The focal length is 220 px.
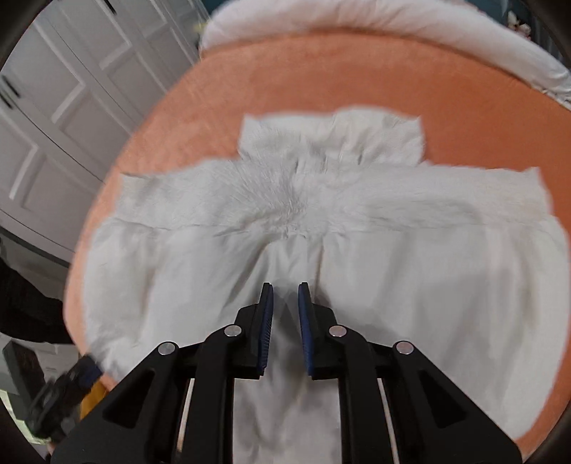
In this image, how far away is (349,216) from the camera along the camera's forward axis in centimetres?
16.4

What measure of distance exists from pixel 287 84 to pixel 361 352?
1.509 feet

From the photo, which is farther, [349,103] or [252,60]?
[252,60]

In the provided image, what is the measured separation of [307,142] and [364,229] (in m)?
0.116

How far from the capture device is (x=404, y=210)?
0.151 meters

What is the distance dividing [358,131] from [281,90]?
9.65 inches

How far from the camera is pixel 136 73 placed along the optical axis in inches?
31.47

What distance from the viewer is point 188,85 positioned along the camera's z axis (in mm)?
532

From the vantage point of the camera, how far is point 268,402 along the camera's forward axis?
0.340 feet

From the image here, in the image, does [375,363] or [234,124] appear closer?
[375,363]

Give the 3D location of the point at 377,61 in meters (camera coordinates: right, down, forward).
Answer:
(0.205, -0.380, 0.339)

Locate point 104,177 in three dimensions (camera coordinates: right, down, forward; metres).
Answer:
(-0.950, -0.301, 0.846)

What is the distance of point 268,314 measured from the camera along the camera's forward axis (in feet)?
0.318

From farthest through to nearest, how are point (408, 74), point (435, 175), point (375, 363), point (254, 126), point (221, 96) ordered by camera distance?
1. point (221, 96)
2. point (408, 74)
3. point (254, 126)
4. point (435, 175)
5. point (375, 363)

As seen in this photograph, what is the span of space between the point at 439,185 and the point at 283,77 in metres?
0.401

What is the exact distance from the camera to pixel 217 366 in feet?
0.194

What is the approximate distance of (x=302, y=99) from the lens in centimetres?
33.4
